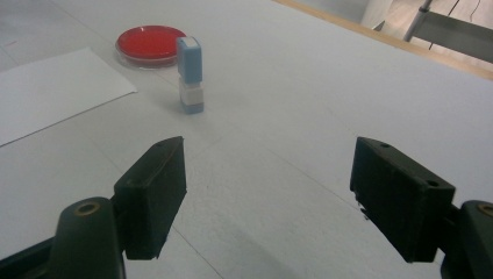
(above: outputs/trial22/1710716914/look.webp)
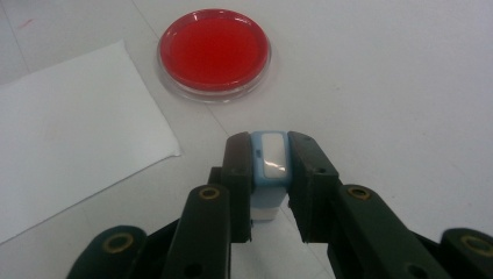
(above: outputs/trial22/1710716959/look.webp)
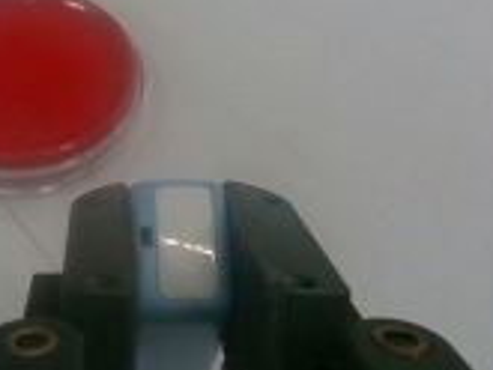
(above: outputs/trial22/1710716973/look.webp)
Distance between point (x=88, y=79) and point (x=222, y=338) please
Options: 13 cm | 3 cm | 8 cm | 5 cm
13 cm
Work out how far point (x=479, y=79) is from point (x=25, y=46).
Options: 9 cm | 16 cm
16 cm
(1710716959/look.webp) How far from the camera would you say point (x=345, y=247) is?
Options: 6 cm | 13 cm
6 cm
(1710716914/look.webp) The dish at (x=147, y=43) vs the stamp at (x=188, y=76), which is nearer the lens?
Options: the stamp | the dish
the stamp
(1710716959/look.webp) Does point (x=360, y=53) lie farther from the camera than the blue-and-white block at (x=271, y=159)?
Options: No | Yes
Yes
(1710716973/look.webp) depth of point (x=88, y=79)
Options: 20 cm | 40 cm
20 cm
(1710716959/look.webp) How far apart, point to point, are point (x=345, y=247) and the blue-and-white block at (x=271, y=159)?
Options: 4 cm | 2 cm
4 cm
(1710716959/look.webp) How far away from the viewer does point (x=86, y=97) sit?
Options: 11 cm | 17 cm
17 cm
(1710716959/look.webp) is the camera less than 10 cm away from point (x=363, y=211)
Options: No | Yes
Yes
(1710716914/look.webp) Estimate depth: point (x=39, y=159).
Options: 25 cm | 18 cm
18 cm
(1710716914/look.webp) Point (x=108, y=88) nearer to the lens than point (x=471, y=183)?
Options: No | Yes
No
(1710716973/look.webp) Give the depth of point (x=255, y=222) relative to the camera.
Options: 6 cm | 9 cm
9 cm
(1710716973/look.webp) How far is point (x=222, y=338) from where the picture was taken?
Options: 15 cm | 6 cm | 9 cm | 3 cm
9 cm
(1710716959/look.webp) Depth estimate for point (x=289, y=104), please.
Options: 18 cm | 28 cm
18 cm
